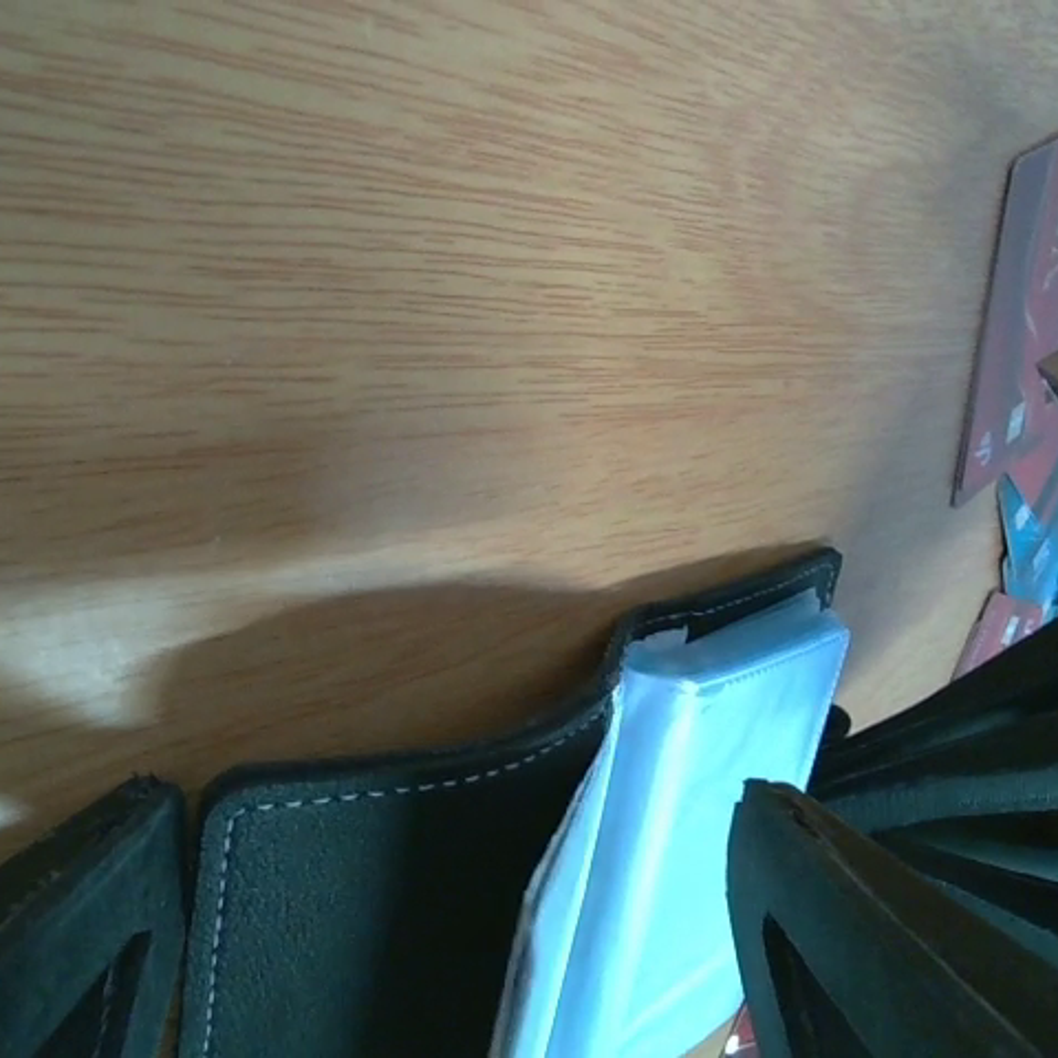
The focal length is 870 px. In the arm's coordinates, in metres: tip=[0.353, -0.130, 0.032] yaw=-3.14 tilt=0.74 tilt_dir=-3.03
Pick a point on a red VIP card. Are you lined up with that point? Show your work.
Red VIP card: pixel (1056, 181)
Spot straight below the gripper: (386, 770)
Offset right in the image ≈ 0.208 m
Offset up in the image ≈ 0.067 m
Image right, in the arm's axes = (cos(yaw), sin(yaw)) = (cos(-3.14), sin(-3.14)) = (-1.000, -0.002)
Image up, in the arm's axes = (-sin(yaw), cos(yaw)) = (0.002, -1.000)
Move = offset right · image right + offset up · image up = 0.208 · (-1.000, -0.002) + 0.067 · (0.002, -1.000) = (-0.208, -0.067) m
Goal = tip + move = (0.353, -0.130) + (-0.208, -0.067) = (0.145, -0.197) m
Distance to move = √((-0.208)² + (-0.067)²) = 0.219 m
Lined up (within 0.02 m)? 0.219 ≥ 0.02, so no
